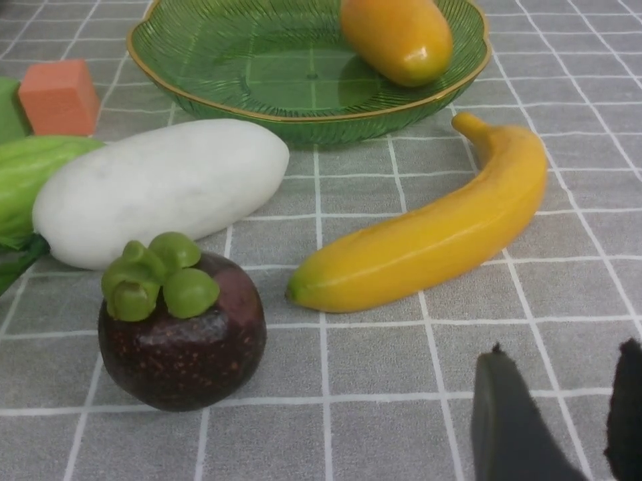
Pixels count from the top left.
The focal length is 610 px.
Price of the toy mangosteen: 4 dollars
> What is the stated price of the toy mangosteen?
The stated price of the toy mangosteen is 4 dollars.
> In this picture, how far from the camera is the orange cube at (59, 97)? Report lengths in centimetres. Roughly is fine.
39
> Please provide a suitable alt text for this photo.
Artificial fruit and vegetables lie on a grey cloth with a white grid pattern, near a green dish.
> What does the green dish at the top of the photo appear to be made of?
Translucent glass or plastic
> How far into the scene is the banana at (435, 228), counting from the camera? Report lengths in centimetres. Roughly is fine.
28
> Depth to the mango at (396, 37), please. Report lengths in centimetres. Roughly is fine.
42
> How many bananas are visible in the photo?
There is one banana in the photo.
